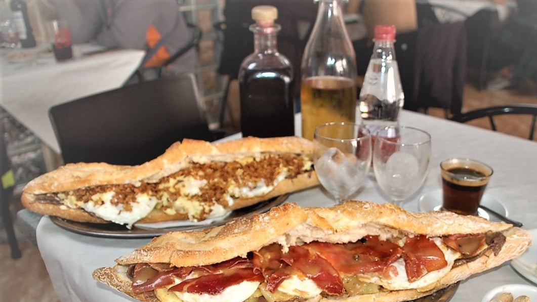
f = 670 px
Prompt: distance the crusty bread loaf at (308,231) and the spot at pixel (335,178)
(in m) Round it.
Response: 0.18 m

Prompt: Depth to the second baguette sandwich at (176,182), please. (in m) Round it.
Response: 0.82 m

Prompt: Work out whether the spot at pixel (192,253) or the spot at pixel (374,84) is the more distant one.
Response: the spot at pixel (374,84)

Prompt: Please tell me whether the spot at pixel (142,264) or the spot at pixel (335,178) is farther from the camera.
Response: the spot at pixel (335,178)

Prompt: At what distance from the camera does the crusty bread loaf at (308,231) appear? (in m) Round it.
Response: 0.64 m

